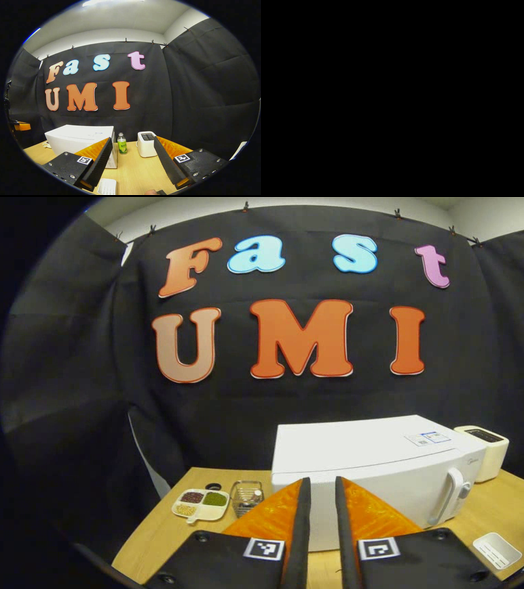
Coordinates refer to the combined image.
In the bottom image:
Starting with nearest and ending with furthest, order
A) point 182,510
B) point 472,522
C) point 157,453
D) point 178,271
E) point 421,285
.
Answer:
1. point 472,522
2. point 182,510
3. point 421,285
4. point 178,271
5. point 157,453

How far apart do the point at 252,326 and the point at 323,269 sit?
36.6cm

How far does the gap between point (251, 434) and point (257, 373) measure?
0.917ft

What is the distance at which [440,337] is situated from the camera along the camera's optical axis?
0.64 m

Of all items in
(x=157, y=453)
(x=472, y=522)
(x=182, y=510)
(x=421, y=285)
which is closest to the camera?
(x=472, y=522)

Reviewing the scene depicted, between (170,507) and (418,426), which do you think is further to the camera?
(170,507)

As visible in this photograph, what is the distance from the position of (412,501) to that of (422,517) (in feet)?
0.30

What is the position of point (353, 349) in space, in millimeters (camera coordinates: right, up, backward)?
(323, 180, -715)

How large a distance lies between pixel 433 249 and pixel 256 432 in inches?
48.98

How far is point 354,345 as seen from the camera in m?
0.71

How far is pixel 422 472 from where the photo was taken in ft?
0.84

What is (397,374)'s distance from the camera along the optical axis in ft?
2.31

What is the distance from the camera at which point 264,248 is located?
0.70 metres

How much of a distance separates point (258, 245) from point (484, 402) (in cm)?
134.0

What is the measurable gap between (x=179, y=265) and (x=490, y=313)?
4.979 ft

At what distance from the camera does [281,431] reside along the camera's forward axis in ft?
1.67

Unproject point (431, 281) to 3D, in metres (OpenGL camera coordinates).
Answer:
(0.677, 0.554, -0.598)

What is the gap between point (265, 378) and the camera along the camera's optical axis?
2.568ft

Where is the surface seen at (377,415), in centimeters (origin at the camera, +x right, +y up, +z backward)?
(43.9, -10.2, -74.3)

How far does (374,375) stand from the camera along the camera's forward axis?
721 millimetres

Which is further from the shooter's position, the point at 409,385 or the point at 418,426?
the point at 409,385

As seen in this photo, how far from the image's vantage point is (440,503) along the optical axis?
271 mm

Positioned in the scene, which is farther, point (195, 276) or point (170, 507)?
point (195, 276)
